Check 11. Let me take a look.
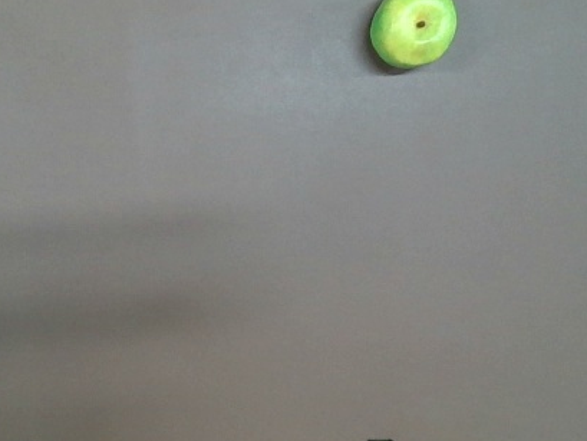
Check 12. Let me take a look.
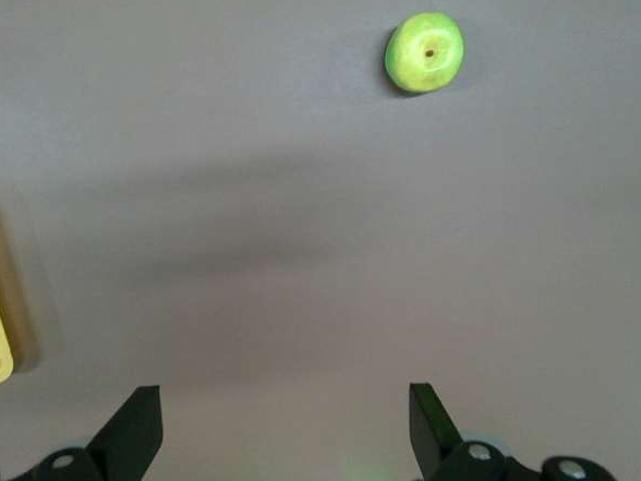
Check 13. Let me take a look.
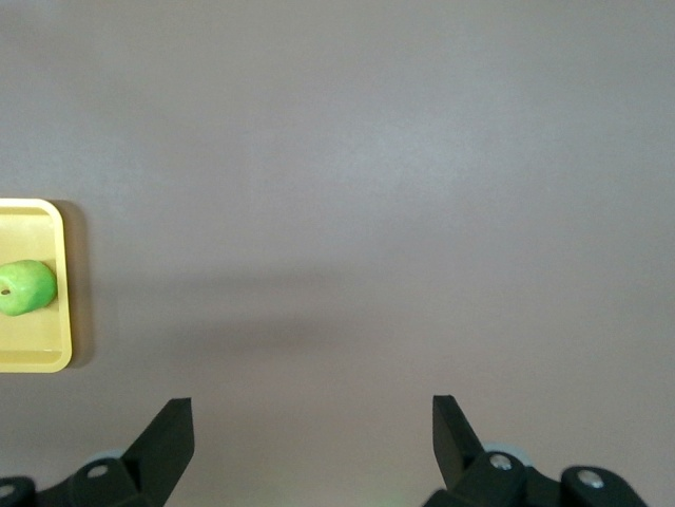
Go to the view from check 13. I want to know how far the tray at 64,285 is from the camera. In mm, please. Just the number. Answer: 600
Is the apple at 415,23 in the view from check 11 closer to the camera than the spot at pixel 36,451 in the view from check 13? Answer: yes
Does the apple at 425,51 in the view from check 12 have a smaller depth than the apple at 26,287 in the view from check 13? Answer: yes
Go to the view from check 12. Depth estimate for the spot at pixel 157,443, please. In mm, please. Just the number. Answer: 147
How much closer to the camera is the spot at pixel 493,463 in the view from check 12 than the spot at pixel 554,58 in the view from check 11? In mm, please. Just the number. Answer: 536
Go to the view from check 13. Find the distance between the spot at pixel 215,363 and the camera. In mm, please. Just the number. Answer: 643
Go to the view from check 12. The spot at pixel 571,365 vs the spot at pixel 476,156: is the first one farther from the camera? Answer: yes
